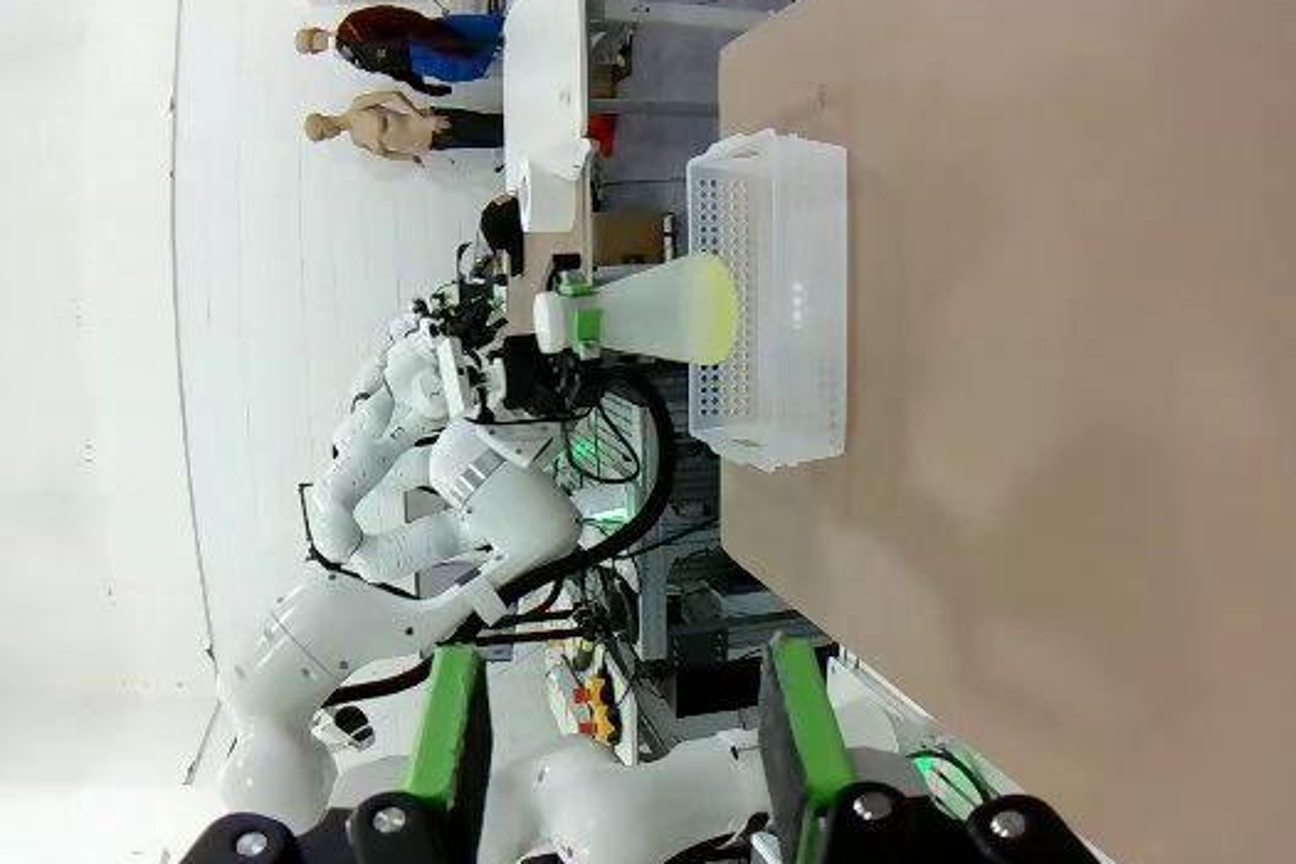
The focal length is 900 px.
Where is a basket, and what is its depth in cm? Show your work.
Pixel: (783, 356)
Opposite edges: (766, 132), (770, 467)
Apparent size = √((770 − 766)² + (467 − 132)²) = 335 px
Physical size ≈ 27.9 cm
Depth = focal length × physical size ÷ apparent size = 900 × 27.9 ÷ 335 = 75.0 cm
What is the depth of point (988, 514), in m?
0.565
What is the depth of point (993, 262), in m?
0.543
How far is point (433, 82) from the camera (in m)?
3.755
